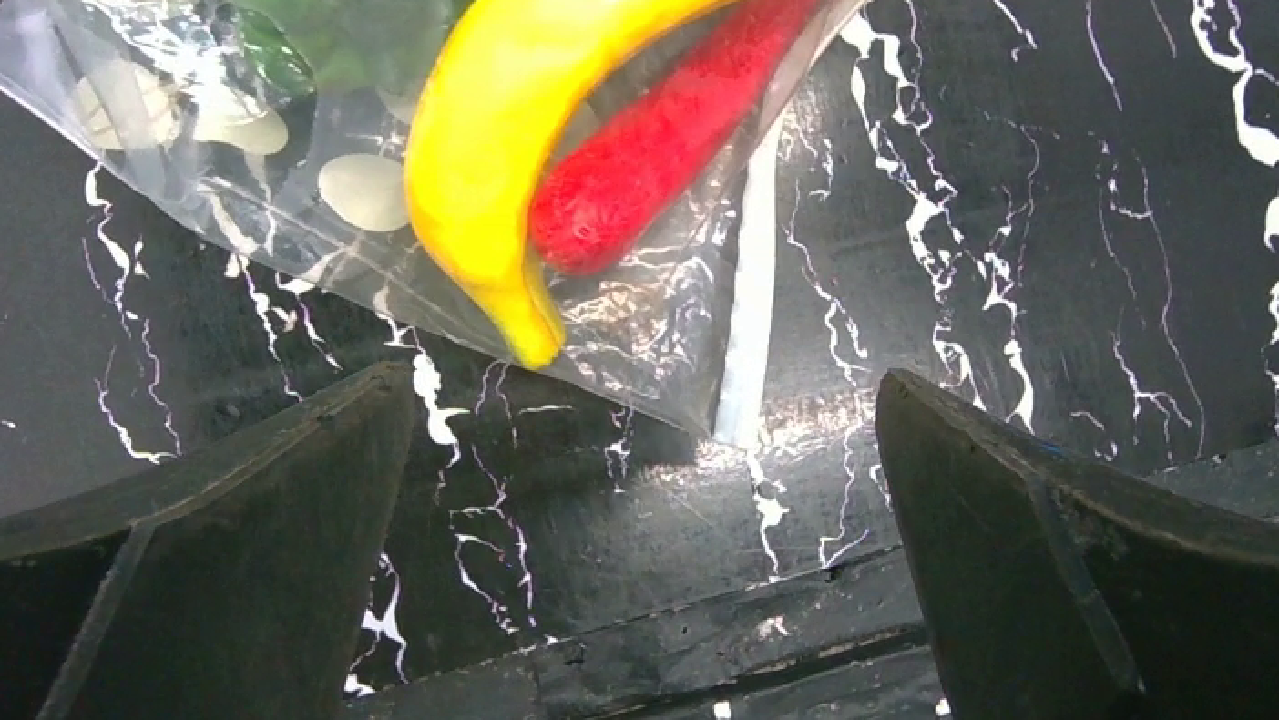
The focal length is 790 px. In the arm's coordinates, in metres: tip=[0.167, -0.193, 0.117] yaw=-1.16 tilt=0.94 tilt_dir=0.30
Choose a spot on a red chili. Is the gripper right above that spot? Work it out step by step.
Red chili: at (636, 163)
Where the gripper would land: (596, 367)
Error right in the picture ~ 0.007 m
Error up in the picture ~ 0.056 m
Picture right, in the arm's axes = (cos(yaw), sin(yaw)) = (cos(-1.16), sin(-1.16)) = (0.399, -0.917)
Picture up, in the arm's axes = (-sin(yaw), cos(yaw)) = (0.917, 0.399)
Move = error right * picture right + error up * picture up = 0.007 * (0.399, -0.917) + 0.056 * (0.917, 0.399) = (0.054, 0.016) m
Target = tip + move = (0.167, -0.193) + (0.054, 0.016) = (0.221, -0.177) m
Length of the move = sqrt(0.054**2 + 0.016**2) = 0.056 m
Lined up (within 0.02 m)? 0.056 >= 0.02, so no
